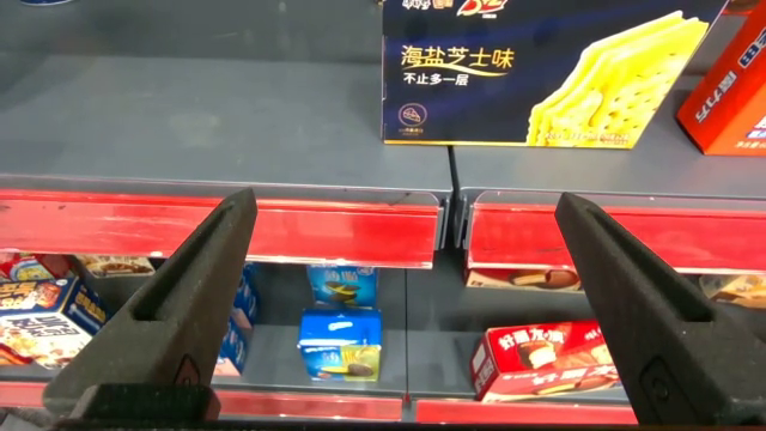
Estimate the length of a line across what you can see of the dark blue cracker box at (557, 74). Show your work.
Real span ≈ 15.9 cm
Edges: (382, 74), (679, 74)
Span in the image = 679 − 382 = 297 px
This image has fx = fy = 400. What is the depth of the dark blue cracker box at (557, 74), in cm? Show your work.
Depth = focal length × real span ÷ span in the image = 400 × 15.9 ÷ 297 = 21.4 cm
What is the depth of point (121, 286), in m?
0.607
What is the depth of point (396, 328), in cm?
58.7
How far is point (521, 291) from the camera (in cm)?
62.0
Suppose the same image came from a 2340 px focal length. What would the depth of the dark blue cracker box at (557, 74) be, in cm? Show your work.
Depth = focal length × real span ÷ span in the image = 2340 × 15.9 ÷ 297 = 125.3 cm
